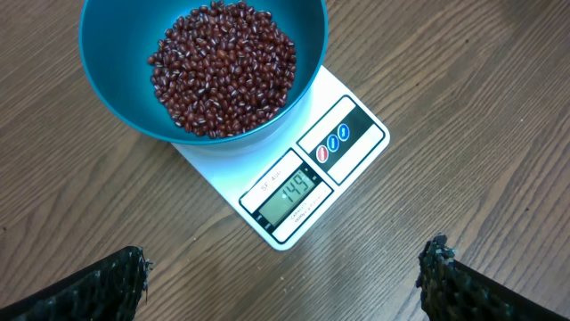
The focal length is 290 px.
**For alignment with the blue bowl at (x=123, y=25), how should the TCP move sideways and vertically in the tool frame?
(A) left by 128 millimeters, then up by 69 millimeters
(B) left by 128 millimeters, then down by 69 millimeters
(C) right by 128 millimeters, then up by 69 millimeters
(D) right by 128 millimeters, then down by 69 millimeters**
A

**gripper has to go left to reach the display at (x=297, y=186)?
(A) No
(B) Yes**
A

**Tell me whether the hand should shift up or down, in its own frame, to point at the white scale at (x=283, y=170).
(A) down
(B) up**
A

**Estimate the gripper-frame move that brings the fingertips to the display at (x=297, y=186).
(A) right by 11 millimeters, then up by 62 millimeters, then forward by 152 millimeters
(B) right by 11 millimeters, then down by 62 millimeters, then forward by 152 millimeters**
B

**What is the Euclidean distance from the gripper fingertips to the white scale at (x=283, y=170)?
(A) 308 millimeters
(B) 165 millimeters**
B

